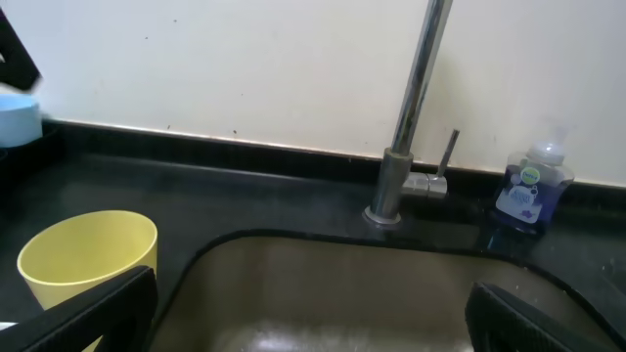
What forward advance puts the fingertips level with the blue soap bottle at (533, 186) in inches?
Answer:
~12.0 inches
What forward advance puts the fingertips level with the yellow cup at (89, 258) in inches?
Answer:
~3.7 inches
What forward advance puts the fingertips level with the faucet at (411, 117) in inches?
Answer:
~12.3 inches
Left or right: which way must the jaws travel to line up with the blue soap bottle at (533, 186)?
Answer:
Right
What lateral offset separates the faucet at (411, 117) from the gripper's fingertips in inches?
Answer:
Right by 4.0 inches
The yellow cup at (89, 258) — left of the gripper or not? Answer yes or no.
Answer:
Yes
